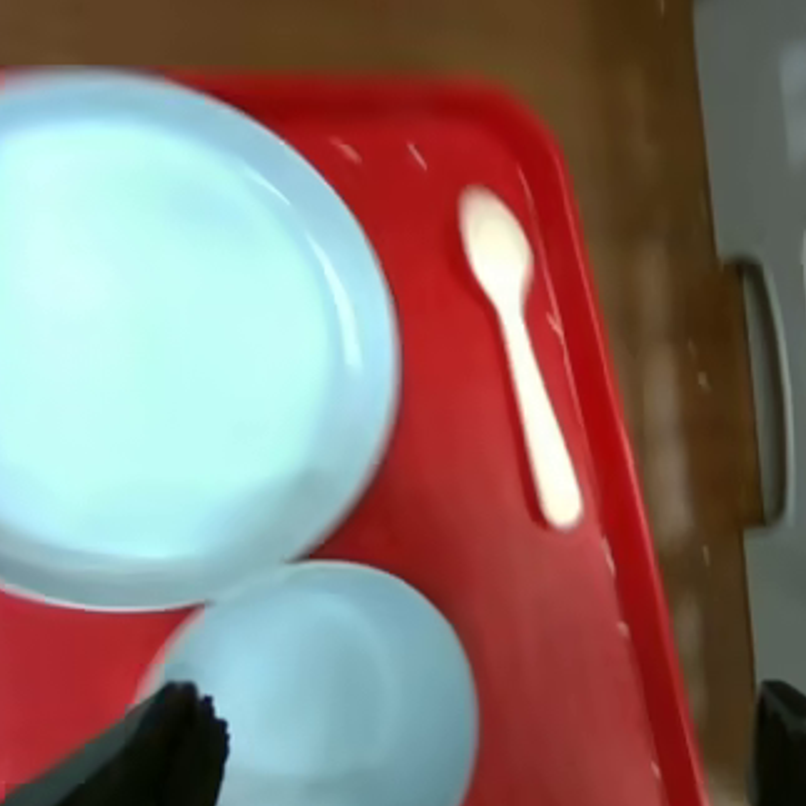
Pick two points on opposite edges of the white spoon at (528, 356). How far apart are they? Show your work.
Real span ≈ 16.0 cm
Endpoints: (479, 187), (577, 520)
Span in pixels = √((577 − 479)² + (520 − 187)²) = 347 px
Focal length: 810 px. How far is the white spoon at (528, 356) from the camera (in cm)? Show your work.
Depth = focal length × real span ÷ span in pixels = 810 × 16.0 ÷ 347 = 37.3 cm
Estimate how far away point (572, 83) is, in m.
0.411
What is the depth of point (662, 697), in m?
0.395
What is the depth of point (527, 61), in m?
0.399
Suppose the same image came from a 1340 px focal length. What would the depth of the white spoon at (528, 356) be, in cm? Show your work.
Depth = focal length × real span ÷ span in pixels = 1340 × 16.0 ÷ 347 = 61.8 cm
